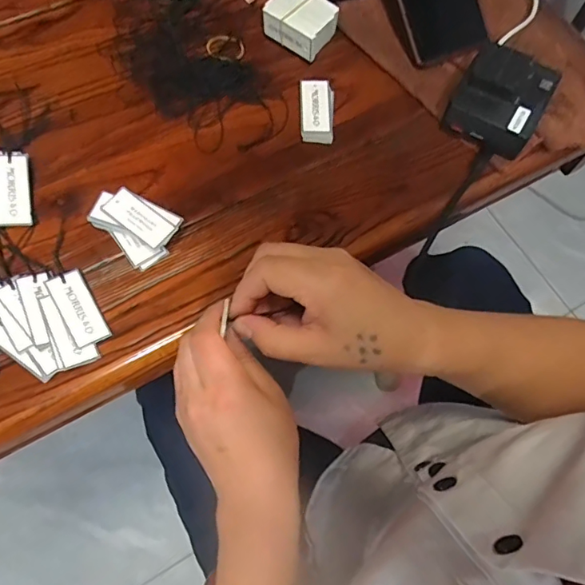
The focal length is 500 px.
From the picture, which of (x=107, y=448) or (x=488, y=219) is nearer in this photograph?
(x=107, y=448)

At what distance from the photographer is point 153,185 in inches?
16.38

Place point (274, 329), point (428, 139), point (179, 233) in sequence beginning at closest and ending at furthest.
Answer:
1. point (274, 329)
2. point (179, 233)
3. point (428, 139)

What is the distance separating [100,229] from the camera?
397 millimetres

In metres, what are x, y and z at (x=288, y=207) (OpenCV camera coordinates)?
(-0.004, -0.071, 0.415)

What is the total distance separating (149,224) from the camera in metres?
0.383

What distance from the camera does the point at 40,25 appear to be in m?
0.478

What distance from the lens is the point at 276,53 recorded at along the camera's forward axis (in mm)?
473

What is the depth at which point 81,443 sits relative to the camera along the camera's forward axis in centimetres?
99.6

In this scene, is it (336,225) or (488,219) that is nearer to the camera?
(336,225)

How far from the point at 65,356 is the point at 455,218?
0.334 meters

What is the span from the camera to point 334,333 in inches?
11.13

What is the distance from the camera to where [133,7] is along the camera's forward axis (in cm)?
49.2

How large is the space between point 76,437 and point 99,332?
0.743 metres

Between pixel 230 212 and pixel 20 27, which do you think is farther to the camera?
pixel 20 27

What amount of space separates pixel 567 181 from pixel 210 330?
48.35 inches

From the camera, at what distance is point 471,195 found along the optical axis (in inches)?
17.43

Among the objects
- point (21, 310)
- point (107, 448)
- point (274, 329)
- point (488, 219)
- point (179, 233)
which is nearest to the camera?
point (274, 329)

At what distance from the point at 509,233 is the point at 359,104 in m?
0.897

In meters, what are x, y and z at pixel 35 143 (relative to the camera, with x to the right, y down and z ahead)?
(-0.219, -0.127, 0.425)

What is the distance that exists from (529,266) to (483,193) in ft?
2.873

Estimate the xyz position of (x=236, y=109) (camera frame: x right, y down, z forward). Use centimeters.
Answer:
(-5.0, -16.4, 44.8)

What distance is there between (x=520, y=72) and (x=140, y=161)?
0.328 m
